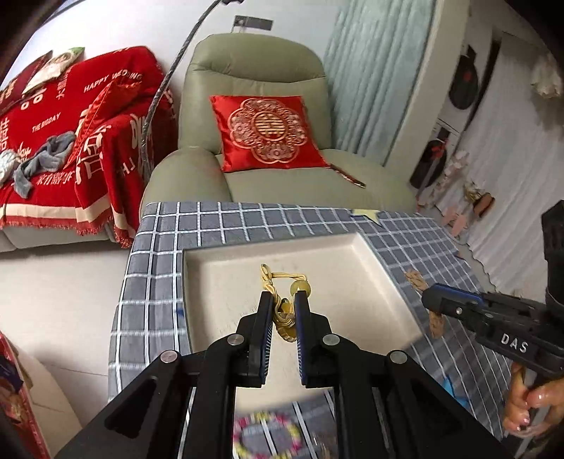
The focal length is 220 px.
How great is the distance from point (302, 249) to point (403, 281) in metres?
0.199

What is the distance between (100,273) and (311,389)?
105.0 cm

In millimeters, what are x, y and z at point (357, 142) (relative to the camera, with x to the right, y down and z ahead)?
(394, -530, 1034)

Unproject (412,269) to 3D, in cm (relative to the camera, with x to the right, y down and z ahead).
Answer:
(25.9, 5.6, 38.2)

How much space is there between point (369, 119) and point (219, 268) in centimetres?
104.3

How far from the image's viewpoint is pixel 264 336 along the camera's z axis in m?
0.080

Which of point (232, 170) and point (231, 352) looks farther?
point (232, 170)

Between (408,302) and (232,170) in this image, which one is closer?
(408,302)

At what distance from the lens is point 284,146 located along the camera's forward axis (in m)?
0.761

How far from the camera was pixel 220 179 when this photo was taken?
636 mm

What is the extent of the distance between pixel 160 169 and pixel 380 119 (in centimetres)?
95.4

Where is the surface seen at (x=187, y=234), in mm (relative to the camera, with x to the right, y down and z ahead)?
(-159, -12, 332)

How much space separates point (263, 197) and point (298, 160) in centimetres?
26.4

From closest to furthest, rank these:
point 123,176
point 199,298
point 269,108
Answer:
point 199,298, point 123,176, point 269,108

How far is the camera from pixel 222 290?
27.0cm

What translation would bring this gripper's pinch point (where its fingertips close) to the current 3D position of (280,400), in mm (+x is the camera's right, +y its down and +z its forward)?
(-4, 135, 58)

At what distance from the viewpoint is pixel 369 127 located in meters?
0.936

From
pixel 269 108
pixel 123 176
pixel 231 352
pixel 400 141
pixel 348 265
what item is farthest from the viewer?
pixel 400 141

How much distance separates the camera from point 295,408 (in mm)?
185

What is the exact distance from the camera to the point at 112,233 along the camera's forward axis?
0.696 meters

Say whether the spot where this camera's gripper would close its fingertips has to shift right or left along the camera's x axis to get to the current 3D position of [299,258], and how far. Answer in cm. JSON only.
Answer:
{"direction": "right", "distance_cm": 2.4}

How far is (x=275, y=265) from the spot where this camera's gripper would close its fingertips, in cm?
18.8

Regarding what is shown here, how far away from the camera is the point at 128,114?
1.902 ft

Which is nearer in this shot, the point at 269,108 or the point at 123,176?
the point at 123,176

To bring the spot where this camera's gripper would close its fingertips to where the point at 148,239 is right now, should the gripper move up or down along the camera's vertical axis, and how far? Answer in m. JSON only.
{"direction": "up", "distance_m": 0.037}

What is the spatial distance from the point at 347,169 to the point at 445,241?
50.1 centimetres

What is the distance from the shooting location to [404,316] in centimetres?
27.8
